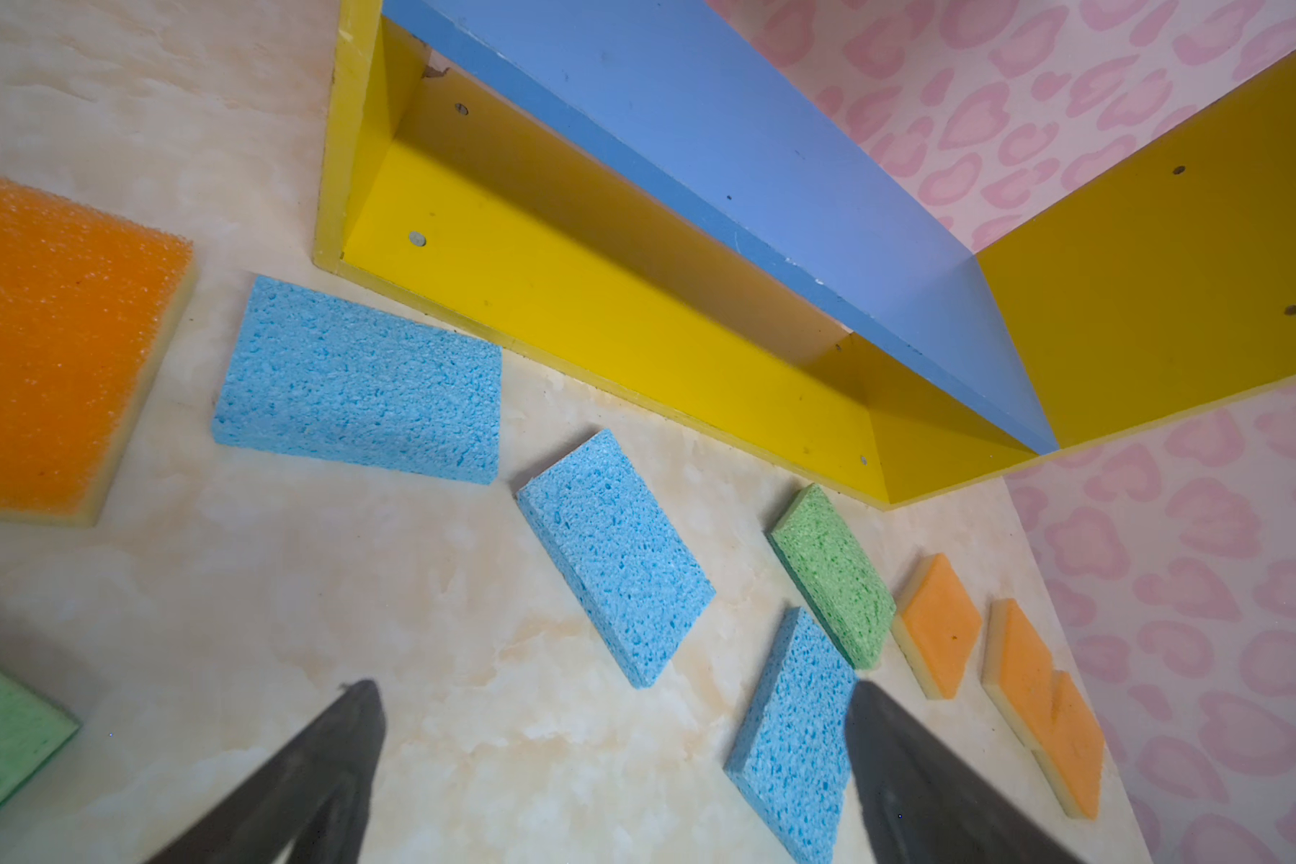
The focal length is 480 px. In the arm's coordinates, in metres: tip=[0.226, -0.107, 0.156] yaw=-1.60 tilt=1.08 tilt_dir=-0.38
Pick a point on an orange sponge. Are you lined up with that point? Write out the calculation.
Orange sponge: at (42, 344)
Going straight down, the gripper lands at: (411, 721)
Offset right in the picture ≈ -0.151 m
Offset up in the picture ≈ 0.109 m
Picture right, in the arm's axes = (cos(yaw), sin(yaw)) = (cos(-1.60), sin(-1.60)) = (-0.029, -1.000)
Picture up, in the arm's axes = (-sin(yaw), cos(yaw)) = (1.000, -0.029)
Move = offset right × picture right + offset up × picture up = -0.151 × (-0.029, -1.000) + 0.109 × (1.000, -0.029) = (0.113, 0.148) m
Target = tip + move = (0.226, -0.107) + (0.113, 0.148) = (0.339, 0.041) m
Distance to move = √(0.113² + 0.148²) = 0.186 m
Lined up (within 0.02 m)? 0.186 ≥ 0.02, so no
